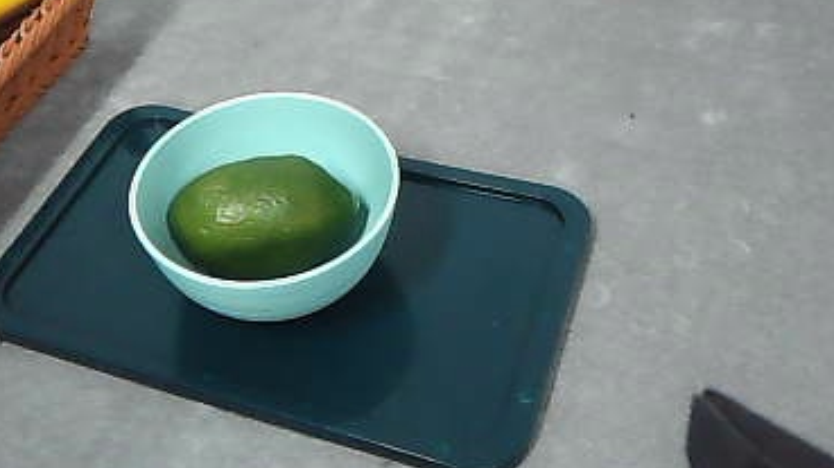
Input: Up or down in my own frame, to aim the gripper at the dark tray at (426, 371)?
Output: down
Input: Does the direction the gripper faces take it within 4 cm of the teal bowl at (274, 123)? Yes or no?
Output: No.
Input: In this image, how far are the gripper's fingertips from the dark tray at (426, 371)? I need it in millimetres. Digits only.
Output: 324
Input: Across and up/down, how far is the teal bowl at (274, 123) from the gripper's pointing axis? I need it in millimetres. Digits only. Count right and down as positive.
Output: (-27, 80)
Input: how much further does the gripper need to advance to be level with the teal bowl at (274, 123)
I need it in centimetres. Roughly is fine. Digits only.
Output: 37
